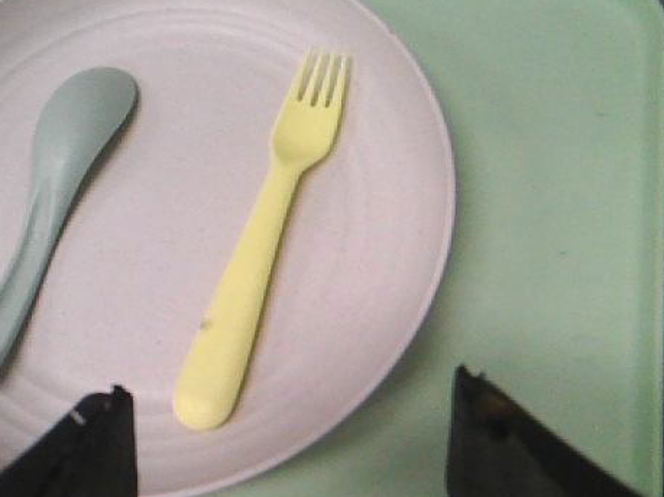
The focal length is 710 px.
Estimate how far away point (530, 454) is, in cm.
8.7
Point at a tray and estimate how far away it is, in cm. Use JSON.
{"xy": [541, 52], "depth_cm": 30.7}
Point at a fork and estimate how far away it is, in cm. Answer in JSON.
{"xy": [305, 127], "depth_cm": 29.0}
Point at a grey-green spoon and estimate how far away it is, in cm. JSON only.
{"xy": [87, 110], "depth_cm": 28.9}
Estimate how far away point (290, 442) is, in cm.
22.0
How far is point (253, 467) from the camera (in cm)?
21.6
